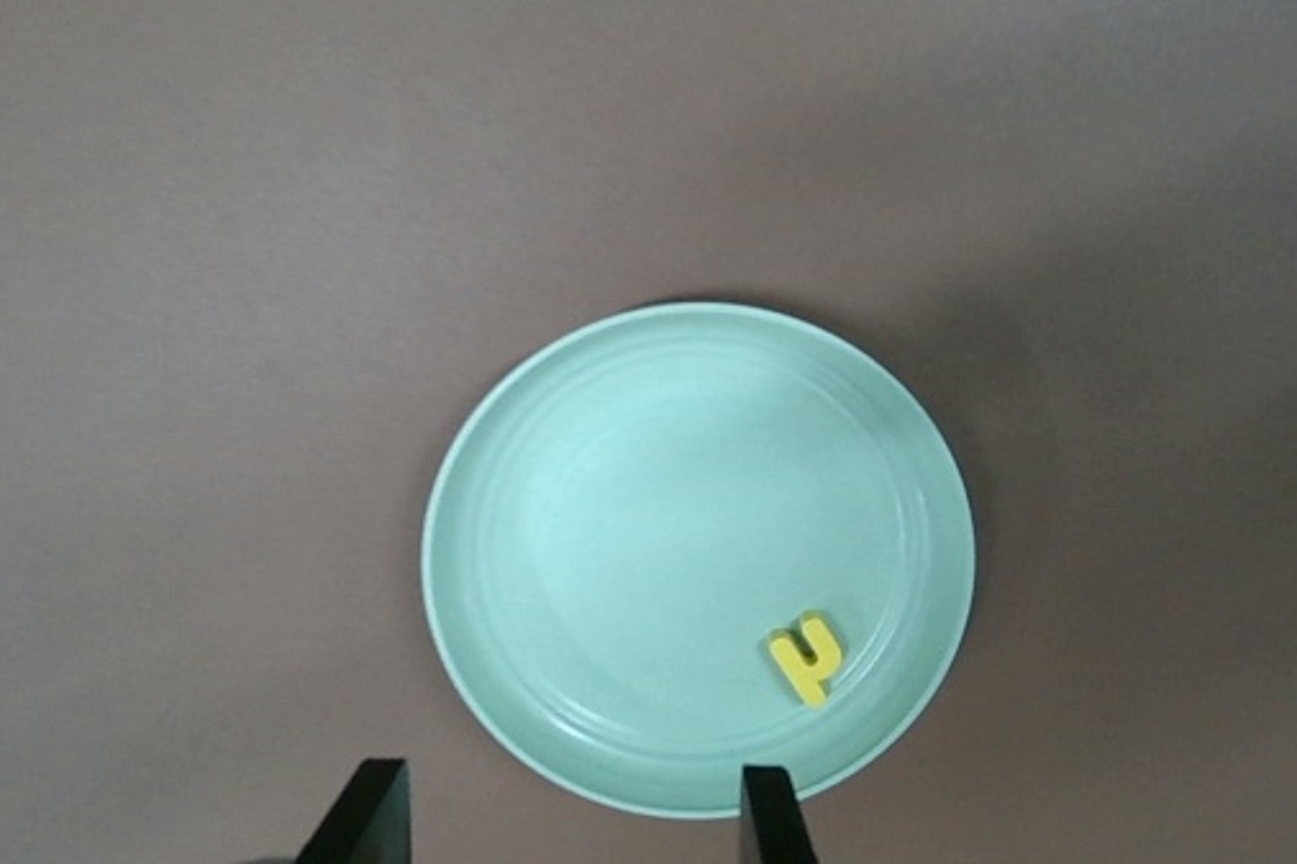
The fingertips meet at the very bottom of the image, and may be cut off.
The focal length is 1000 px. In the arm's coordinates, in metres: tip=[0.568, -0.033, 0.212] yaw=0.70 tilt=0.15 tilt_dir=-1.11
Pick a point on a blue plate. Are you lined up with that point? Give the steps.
Blue plate: at (688, 480)
Where the gripper would land: (628, 496)
Gap right in the image ~ 0.022 m
Gap up in the image ~ 0.006 m
Image right, in the arm's axes = (cos(yaw), sin(yaw)) = (cos(0.70), sin(0.70)) = (0.765, 0.644)
Image up, in the arm's axes = (-sin(yaw), cos(yaw)) = (-0.644, 0.765)
Move = gap right * image right + gap up * image up = 0.022 * (0.765, 0.644) + 0.006 * (-0.644, 0.765) = (0.013, 0.019) m
New position = tip + move = (0.568, -0.033) + (0.013, 0.019) = (0.581, -0.014) m
Length of the move = sqrt(0.013**2 + 0.019**2) = 0.023 m
Lined up (within 0.02 m)? 0.023 >= 0.02, so no
